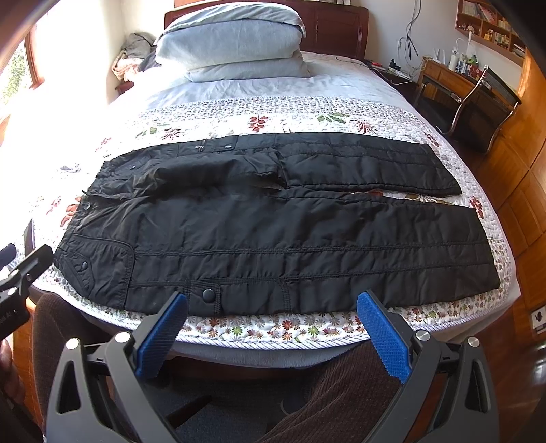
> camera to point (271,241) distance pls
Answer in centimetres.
31.9 cm
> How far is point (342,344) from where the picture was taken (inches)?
9.5 in
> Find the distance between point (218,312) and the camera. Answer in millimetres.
268 mm
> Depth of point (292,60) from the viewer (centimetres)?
79.0 cm
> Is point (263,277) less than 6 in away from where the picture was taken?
No
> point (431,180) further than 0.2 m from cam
Yes
